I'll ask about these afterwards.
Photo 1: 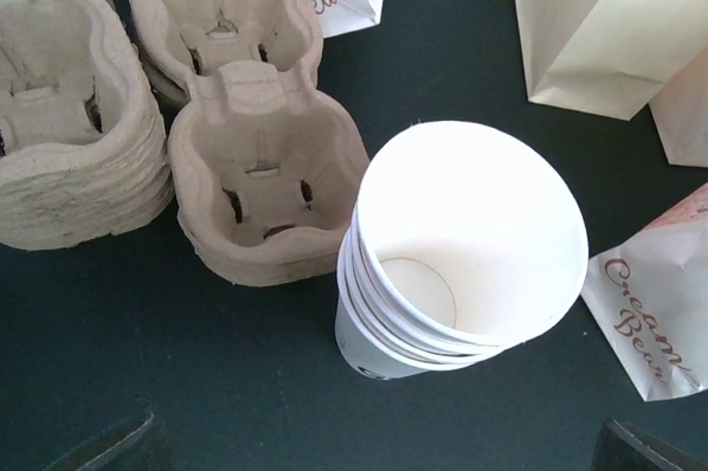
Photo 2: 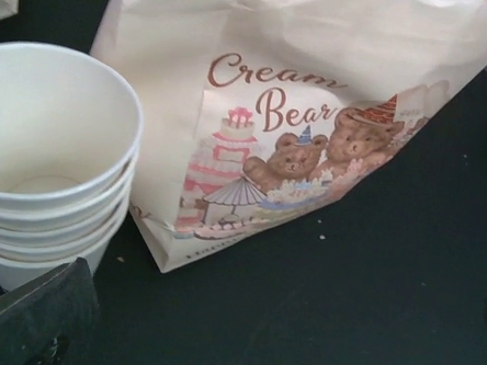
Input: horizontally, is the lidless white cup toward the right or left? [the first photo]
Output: right
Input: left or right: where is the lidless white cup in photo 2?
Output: left
